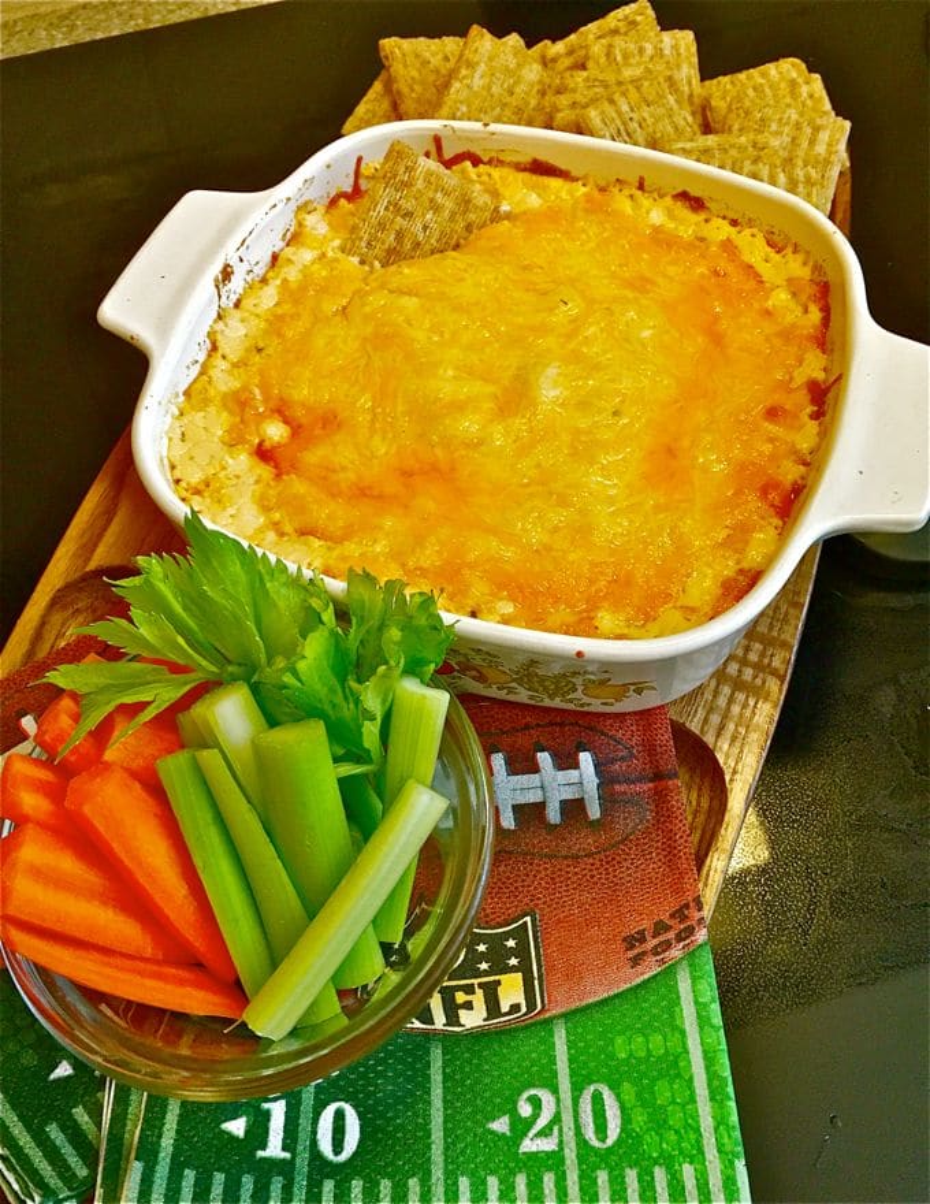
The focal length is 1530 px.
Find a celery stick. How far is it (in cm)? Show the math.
Pixel: (405, 765)
Edges: (391, 943), (419, 680)
Size in pixels = √((419 - 391)² + (943 - 680)²) = 264 px
Actual size ≈ 6.3 cm
Distance from the camera = focal length × actual size / size in pixels = 1530 × 6.3 / 264 = 36.5 cm
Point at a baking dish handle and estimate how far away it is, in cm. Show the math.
Pixel: (174, 267)
Edges: (121, 337), (233, 193)
Size in pixels = √((233 - 121)² + (337 - 193)²) = 182 px
Actual size ≈ 5.2 cm
Distance from the camera = focal length × actual size / size in pixels = 1530 × 5.2 / 182 = 43.7 cm
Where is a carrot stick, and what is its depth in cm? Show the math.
Pixel: (149, 855)
Edges: (89, 770), (234, 978)
Size in pixels = √((234 - 89)² + (978 - 770)²) = 254 px
Actual size ≈ 6.0 cm
Distance from the camera = focal length × actual size / size in pixels = 1530 × 6.0 / 254 = 36.1 cm
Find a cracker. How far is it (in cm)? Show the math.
Pixel: (781, 156)
Edges: (665, 148), (843, 160)
Size in pixels = √((843 - 665)² + (160 - 148)²) = 178 px
Actual size ≈ 5.5 cm
Distance from the camera = focal length × actual size / size in pixels = 1530 × 5.5 / 178 = 47.3 cm
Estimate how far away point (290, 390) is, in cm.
43.8
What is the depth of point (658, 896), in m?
0.393
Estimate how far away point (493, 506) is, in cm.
41.1
